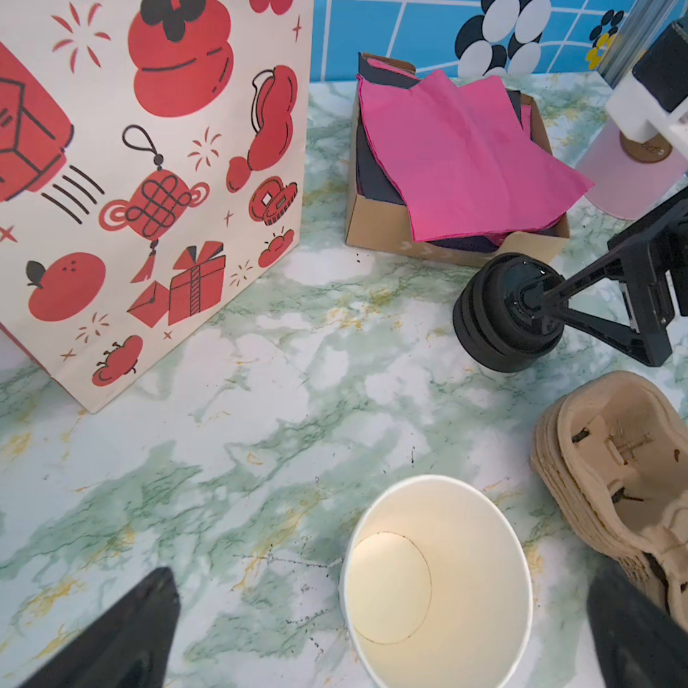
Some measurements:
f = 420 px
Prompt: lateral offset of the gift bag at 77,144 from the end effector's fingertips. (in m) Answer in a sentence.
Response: The lateral move that lines the hand up with the gift bag at 77,144 is 0.122 metres to the left.

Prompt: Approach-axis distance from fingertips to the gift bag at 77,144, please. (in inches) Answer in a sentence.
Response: The gripper's remaining advance to be level with the gift bag at 77,144 is 5.1 inches.

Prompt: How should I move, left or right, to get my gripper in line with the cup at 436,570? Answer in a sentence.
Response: To grasp the cup at 436,570, the jaws have to slide right.

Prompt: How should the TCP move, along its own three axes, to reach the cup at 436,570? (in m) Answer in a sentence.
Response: The fingertips will meet the cup at 436,570 after a gripper-frame move of 0.040 metres to the right, 0.162 metres down and 0.125 metres forward.

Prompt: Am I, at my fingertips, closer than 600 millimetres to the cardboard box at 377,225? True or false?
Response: True.

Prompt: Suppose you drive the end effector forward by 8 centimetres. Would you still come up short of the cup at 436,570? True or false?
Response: True.

